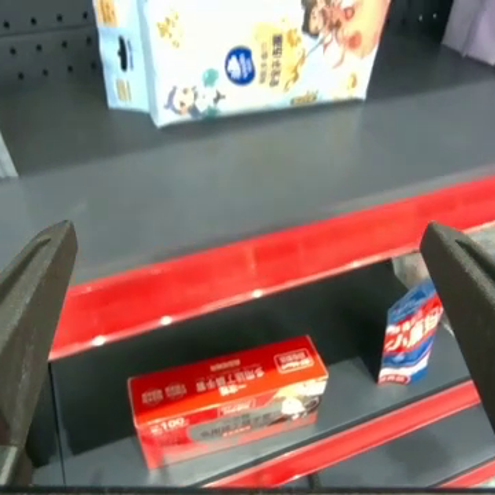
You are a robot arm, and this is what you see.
- Along whichever side is longest, how long is the red box, in millimetres?
- roughly 236 millimeters
- Tell me the distance from the camera to the blue pouch. [millimetres]
- roughly 619 millimeters
- Estimate the distance from the camera to the red box. [millimetres]
- roughly 529 millimeters
